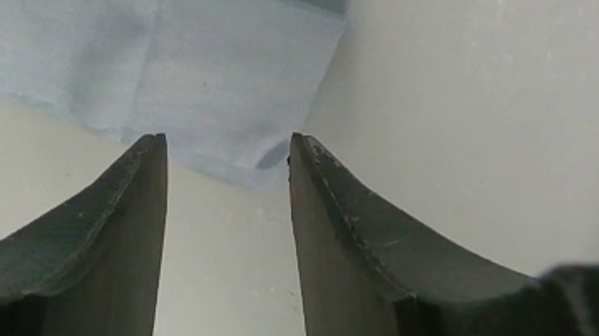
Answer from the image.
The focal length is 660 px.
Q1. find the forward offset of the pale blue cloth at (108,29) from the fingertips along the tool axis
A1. About 55 mm.

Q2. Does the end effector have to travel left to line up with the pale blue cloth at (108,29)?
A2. Yes

